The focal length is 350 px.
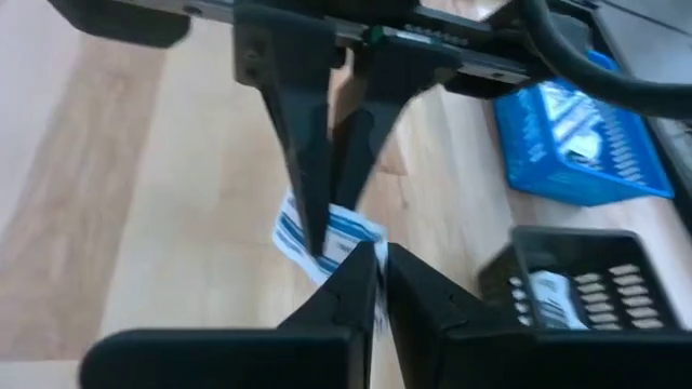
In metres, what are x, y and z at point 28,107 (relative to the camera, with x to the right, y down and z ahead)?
(-0.168, -0.047, 0.185)

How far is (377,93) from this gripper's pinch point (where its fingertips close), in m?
0.052

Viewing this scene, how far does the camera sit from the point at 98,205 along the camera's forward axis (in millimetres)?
176

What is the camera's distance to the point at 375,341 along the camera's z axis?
0.193m

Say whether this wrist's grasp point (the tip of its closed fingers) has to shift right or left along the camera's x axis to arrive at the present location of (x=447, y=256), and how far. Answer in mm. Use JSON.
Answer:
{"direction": "right", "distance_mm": 58}

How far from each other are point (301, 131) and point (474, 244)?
18.2 centimetres

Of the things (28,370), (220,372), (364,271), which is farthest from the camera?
(28,370)

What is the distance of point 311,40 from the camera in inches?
3.98

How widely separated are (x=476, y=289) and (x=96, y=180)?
0.761 ft

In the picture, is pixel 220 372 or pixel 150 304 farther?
pixel 150 304

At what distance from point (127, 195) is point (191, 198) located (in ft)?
0.103

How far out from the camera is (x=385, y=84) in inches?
4.45

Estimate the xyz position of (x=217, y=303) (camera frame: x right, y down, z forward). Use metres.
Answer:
(-0.064, 0.054, 0.176)

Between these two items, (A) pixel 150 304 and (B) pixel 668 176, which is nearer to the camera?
(A) pixel 150 304

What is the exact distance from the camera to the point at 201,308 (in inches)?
6.76

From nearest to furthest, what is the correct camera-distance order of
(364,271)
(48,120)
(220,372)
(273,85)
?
(220,372) → (364,271) → (273,85) → (48,120)

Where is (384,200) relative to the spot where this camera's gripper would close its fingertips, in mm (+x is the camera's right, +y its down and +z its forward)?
(16, -16, 130)

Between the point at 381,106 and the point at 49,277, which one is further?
the point at 49,277

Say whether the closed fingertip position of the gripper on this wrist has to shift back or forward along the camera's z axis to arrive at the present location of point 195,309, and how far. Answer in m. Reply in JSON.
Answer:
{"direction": "forward", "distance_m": 0.061}

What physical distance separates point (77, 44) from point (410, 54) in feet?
0.702

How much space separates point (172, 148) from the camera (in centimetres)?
20.3

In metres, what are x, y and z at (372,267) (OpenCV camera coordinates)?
(0.007, 0.018, 0.088)

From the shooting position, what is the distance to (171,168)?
19.8 centimetres

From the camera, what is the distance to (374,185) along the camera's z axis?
9.51 inches

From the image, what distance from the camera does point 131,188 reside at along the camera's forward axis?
0.608ft

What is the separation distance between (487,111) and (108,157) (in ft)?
0.972

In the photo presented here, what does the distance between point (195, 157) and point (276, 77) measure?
4.75 inches
